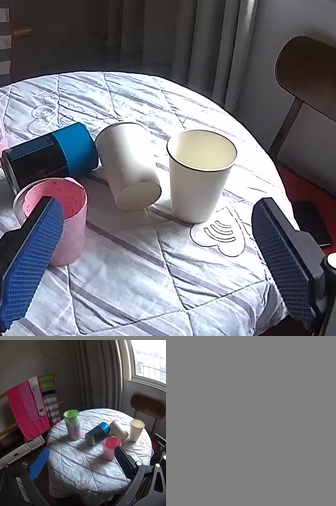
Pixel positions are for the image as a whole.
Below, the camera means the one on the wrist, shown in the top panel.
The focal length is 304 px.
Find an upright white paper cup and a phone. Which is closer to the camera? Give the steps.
Upright white paper cup: at (198, 175), depth ≈ 27.2 cm
Phone: at (314, 221), depth ≈ 65.1 cm
Compare the depths: 27.2 < 65.1
Closer to the camera: upright white paper cup
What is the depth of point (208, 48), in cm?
95.9
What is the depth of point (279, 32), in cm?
83.9
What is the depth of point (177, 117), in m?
0.492
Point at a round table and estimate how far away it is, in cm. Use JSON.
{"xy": [142, 297], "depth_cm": 24.1}
